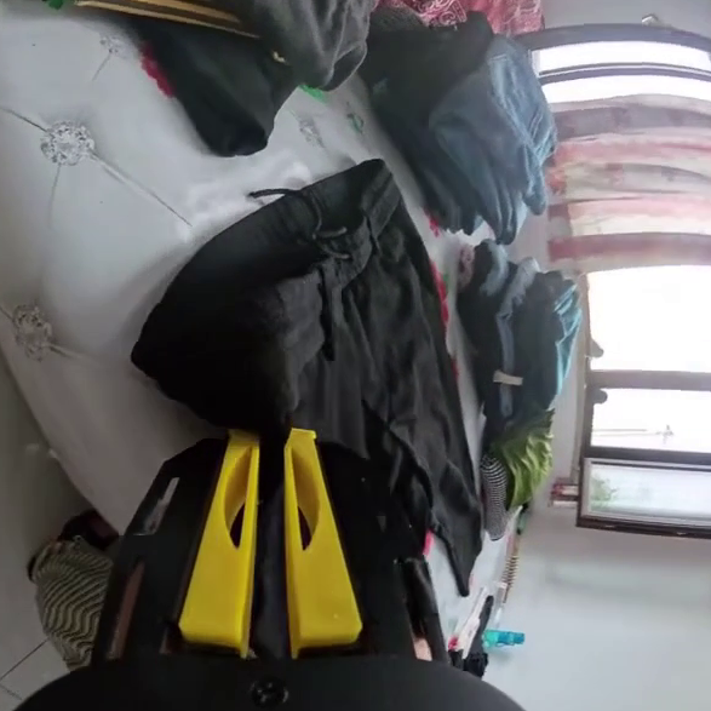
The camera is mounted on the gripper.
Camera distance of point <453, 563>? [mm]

813 millimeters

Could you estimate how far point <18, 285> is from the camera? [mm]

148 millimeters

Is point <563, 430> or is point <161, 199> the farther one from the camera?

point <563, 430>

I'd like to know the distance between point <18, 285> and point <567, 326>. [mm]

1070 millimeters

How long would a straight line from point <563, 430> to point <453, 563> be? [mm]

2031 millimeters

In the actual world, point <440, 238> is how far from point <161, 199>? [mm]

731 millimeters

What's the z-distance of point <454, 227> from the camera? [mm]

876 millimeters

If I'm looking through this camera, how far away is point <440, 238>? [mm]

841 millimeters

